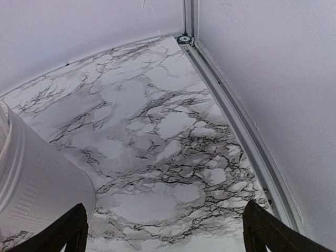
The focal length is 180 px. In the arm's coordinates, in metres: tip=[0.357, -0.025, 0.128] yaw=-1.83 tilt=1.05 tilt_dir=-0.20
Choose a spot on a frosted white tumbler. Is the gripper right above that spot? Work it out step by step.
Frosted white tumbler: at (31, 178)
Where the gripper would land: (174, 225)
Gap right in the image ≈ -0.107 m
Gap up in the image ≈ 0.019 m
Image right, in the arm's axes = (cos(yaw), sin(yaw)) = (cos(-1.83), sin(-1.83)) = (-0.256, -0.967)
Image up, in the arm's axes = (-sin(yaw), cos(yaw)) = (0.967, -0.256)
Move = gap right * image right + gap up * image up = -0.107 * (-0.256, -0.967) + 0.019 * (0.967, -0.256) = (0.046, 0.099) m
New position = tip + move = (0.357, -0.025) + (0.046, 0.099) = (0.403, 0.074) m
Distance to move = sqrt(0.046^2 + 0.099^2) = 0.109 m
Lined up (within 0.02 m)? 0.109 >= 0.02, so no
